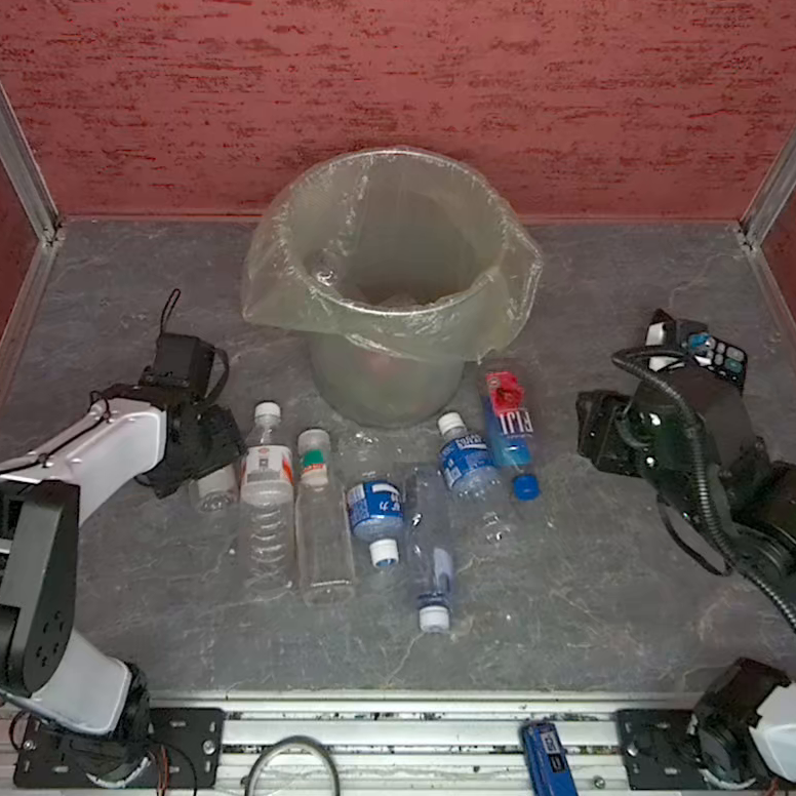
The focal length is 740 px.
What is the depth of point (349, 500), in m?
0.889
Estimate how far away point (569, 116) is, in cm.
110.7
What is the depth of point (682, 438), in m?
0.516
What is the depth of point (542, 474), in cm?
95.2
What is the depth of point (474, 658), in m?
0.820
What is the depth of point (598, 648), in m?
0.828
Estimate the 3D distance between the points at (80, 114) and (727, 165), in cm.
100.7
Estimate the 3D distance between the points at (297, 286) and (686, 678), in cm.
59.8
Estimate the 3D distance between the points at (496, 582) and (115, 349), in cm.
62.3
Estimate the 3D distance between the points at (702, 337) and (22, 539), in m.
0.536
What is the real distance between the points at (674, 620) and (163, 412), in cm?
61.8
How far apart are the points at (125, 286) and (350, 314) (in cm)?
52.9
